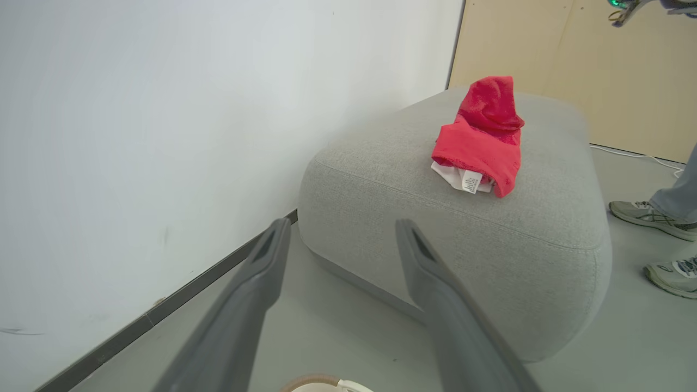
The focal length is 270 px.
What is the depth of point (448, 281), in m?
0.072
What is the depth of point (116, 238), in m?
0.454
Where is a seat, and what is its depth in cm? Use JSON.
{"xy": [490, 245], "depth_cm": 36.9}
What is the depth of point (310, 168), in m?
0.542
